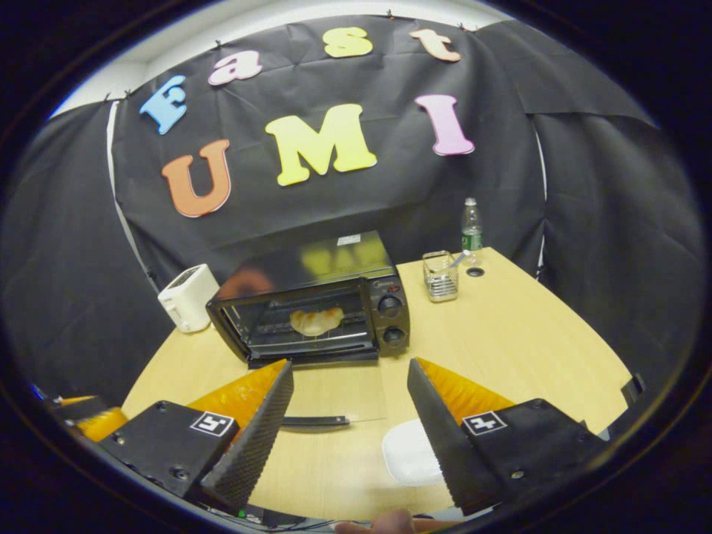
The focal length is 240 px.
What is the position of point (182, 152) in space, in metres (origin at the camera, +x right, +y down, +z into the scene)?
(-0.624, -0.481, 0.583)

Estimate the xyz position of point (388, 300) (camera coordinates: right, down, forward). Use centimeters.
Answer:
(5.1, 5.9, 36.9)

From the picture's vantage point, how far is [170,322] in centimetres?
74.4

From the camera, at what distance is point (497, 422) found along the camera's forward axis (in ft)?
0.196

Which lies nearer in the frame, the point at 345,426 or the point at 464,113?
the point at 345,426

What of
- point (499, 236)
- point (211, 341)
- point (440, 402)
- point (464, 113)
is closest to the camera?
point (440, 402)

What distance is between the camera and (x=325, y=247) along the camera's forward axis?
1.724ft

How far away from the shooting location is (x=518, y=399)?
25.4 cm

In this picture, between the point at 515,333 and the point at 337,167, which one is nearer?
the point at 515,333

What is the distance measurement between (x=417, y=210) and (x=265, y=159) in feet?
1.951

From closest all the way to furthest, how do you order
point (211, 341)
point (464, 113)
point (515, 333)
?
point (515, 333) → point (211, 341) → point (464, 113)

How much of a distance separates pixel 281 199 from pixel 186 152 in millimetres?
444

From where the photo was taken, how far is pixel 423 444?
225 mm

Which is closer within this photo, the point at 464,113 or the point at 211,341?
the point at 211,341

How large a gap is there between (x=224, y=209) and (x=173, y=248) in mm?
278

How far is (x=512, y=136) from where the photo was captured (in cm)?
69.0

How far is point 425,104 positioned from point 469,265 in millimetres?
691

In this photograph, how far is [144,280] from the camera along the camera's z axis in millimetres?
701

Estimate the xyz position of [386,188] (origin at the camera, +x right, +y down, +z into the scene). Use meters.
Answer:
(0.111, -0.318, 0.798)

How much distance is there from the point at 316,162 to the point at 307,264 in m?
0.529

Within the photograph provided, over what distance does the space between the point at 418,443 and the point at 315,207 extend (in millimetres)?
815

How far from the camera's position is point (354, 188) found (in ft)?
2.618

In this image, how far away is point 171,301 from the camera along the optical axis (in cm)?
52.2
